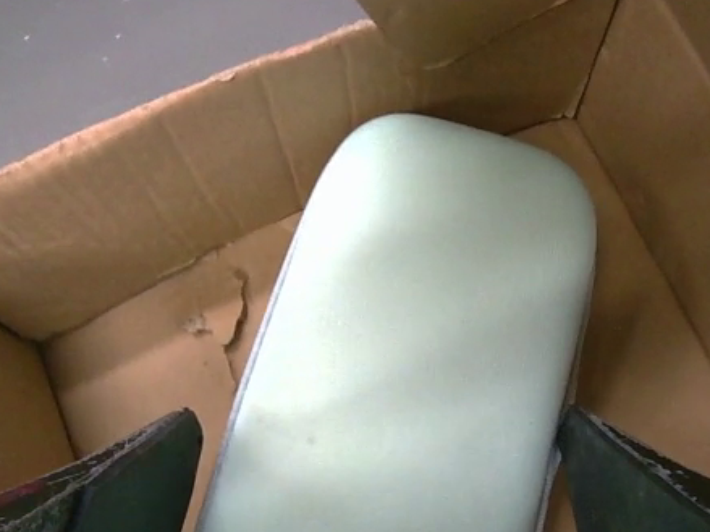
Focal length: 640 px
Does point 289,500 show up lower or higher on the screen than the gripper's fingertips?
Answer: In the picture, point 289,500 appears lower than the gripper's fingertips.
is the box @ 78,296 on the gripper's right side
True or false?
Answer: false
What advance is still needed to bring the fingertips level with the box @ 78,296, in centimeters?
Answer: Looks like 4.2 centimeters.
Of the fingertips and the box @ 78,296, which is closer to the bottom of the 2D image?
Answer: The fingertips are closer to the bottom edge than the box @ 78,296.
